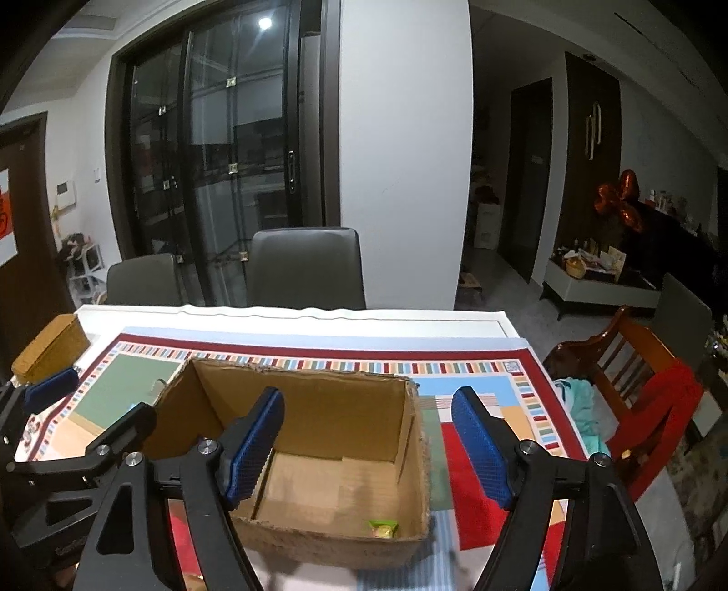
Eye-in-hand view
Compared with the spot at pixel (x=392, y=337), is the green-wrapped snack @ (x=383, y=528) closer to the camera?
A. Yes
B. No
A
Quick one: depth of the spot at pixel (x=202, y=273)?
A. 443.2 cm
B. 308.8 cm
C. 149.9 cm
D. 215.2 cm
C
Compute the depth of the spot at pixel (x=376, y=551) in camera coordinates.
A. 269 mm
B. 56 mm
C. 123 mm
C
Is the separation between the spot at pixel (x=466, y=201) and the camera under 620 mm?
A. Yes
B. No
B
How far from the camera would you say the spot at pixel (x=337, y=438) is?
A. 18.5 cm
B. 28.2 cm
B
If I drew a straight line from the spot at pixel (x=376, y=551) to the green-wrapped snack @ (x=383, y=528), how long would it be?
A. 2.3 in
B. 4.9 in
B
